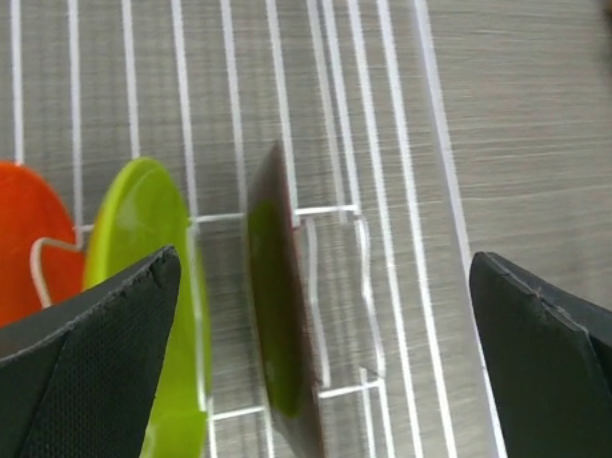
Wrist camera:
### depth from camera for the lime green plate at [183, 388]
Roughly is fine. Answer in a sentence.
It's roughly 25 cm from the lens.

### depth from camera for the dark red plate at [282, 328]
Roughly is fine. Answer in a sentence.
It's roughly 20 cm from the lens.

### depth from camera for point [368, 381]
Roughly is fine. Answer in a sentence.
It's roughly 34 cm from the lens.

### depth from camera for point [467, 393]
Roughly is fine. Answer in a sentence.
It's roughly 36 cm from the lens.

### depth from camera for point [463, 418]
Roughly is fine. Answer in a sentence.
It's roughly 36 cm from the lens.

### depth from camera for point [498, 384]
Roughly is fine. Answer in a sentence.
It's roughly 13 cm from the lens.

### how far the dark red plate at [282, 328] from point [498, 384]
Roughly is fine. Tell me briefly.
~9 cm

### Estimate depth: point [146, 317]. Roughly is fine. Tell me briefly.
About 13 cm from the camera.

